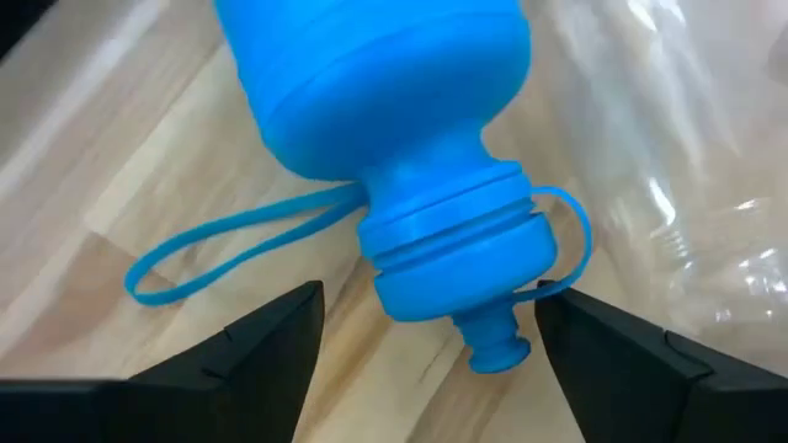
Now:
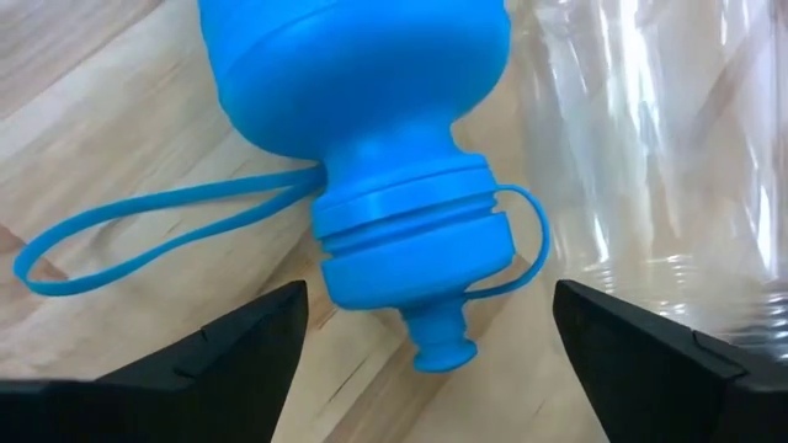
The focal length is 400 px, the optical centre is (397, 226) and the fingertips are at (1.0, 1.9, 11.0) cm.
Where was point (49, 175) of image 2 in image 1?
[160, 209]
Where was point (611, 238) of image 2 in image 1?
[675, 199]
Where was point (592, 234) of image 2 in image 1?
[654, 201]
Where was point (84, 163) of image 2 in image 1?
[182, 196]
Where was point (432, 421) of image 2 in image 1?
[505, 418]
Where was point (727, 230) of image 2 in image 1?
out of view
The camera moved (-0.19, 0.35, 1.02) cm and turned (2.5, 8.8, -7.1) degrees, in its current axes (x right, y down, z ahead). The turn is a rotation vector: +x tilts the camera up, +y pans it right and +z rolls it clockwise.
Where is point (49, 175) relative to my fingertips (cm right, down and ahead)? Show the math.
Same point in image 1: (160, 209)
Lens distortion: small
Without the rotation = (160, 209) rotated by (-2.5, -8.8, 7.1) degrees = (72, 189)
Disparity in x = 72 - 49 = 23 px
Pixels from centre = 72 - 397 = -325 px
Depth = (focal length * move right - pixels from centre * move ahead) / disparity = (400 * (-0.19) - (-325) * 1.02) / 23 = (-76 - (-331.5)) / 23 = 255.5 / 23 = 11.1 cm
Right of the camera = (x - centre x) * depth / focal length = (49 - 397) * 11.1 / 400 = -9.7 cm
Down from the camera = (y - centre y) * depth / focal length = (175 - 226) * 11.1 / 400 = -1.4 cm
Offset = (right, down, depth) - fingertips = (-9.7, -1.4, 11.1) - (1.0, 1.9, 11.0) = (-10.7, -3.3, 0.1) cm
Between the fingers? no
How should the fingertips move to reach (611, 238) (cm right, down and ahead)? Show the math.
Same point in image 1: (675, 199)
Lens distortion: small, but the point shifts too little to triangulate reliably
Depth by eye ≈ 16.1 cm
Right of the camera = (x - centre x) * depth / focal length = (611 - 397) * 16.1 / 400 = 8.6 cm
Down from the camera = (y - centre y) * depth / focal length = (238 - 226) * 16.1 / 400 = 0.5 cm
Offset = (right, down, depth) - fingertips = (8.6, 0.5, 16.1) - (1.0, 1.9, 11.0) = (7.6, -1.4, 5.1) cm
Between the fingers? no
